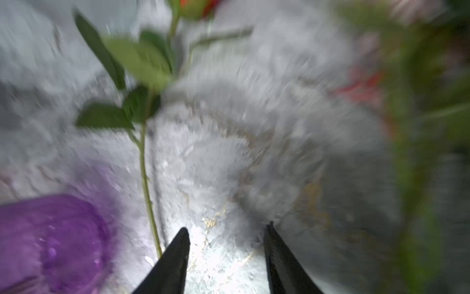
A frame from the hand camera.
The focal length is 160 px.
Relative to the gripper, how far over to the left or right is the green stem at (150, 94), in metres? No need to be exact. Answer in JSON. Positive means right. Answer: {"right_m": -0.07}
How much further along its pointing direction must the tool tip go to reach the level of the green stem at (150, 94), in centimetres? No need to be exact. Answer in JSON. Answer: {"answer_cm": 10}
